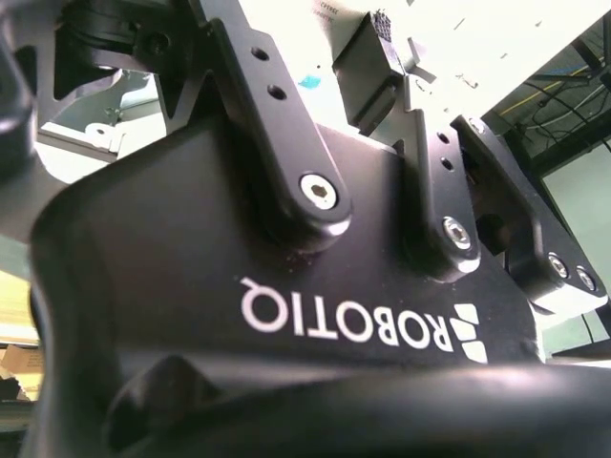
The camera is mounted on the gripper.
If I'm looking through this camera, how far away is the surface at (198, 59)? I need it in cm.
10.5 cm
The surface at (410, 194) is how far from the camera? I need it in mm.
100 mm
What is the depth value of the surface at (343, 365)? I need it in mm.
66 mm
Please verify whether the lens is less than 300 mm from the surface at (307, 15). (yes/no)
yes
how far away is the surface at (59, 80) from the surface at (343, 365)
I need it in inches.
4.7 in
